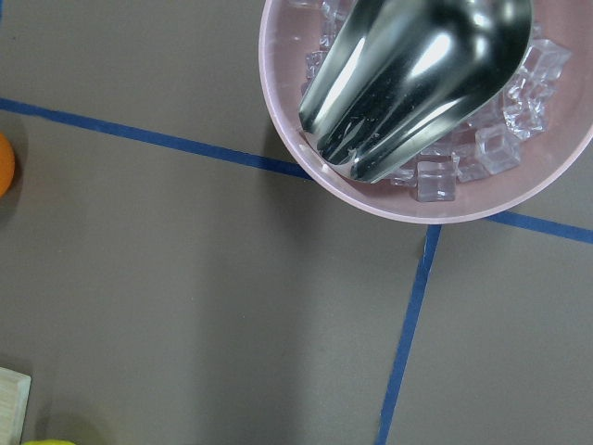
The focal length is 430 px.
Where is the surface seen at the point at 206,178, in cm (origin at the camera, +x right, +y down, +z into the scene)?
(-7.6, -3.6, 35.7)

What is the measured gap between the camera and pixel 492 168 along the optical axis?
0.930ft

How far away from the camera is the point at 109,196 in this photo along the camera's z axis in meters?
0.37

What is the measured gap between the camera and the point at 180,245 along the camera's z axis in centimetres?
36.2

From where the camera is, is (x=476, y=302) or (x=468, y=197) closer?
(x=468, y=197)

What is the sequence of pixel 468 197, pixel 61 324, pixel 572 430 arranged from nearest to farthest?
pixel 468 197 → pixel 572 430 → pixel 61 324

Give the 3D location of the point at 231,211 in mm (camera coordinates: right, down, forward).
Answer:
(-55, -8, 356)

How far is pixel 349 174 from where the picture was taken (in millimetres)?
281

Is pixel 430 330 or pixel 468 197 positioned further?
pixel 430 330

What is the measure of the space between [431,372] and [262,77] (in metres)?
0.26

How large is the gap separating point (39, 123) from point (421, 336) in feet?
1.21

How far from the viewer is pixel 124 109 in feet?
1.18

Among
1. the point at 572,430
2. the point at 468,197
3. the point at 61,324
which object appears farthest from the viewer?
the point at 61,324

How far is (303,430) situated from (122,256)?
21.3cm

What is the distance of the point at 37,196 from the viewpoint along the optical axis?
373 mm

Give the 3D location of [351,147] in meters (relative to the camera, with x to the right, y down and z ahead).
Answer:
(0.035, -0.048, 0.280)

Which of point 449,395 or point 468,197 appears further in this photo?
point 449,395

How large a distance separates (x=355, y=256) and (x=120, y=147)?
0.22m

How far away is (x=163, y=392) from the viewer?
370 millimetres

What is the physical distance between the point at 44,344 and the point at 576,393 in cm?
44.7

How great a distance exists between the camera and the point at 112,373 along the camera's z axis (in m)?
0.37

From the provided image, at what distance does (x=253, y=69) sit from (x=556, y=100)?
219mm

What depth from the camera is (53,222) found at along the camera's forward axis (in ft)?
1.22
